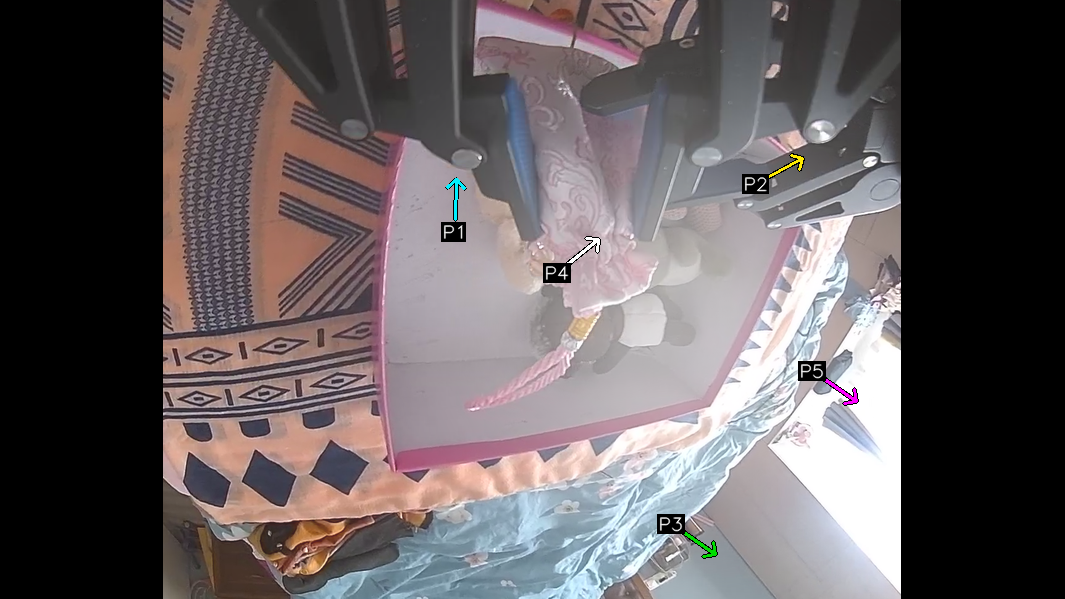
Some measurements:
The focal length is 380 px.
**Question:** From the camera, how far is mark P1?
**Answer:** 234 mm.

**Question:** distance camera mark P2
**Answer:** That's 120 mm.

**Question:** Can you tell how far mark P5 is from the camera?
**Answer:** It's 1689 mm away.

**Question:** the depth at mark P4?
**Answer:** 109 mm.

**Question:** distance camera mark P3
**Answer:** 2003 mm from the camera.

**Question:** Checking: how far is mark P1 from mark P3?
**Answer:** About 2890 mm.

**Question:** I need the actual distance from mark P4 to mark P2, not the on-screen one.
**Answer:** Approximately 100 mm.

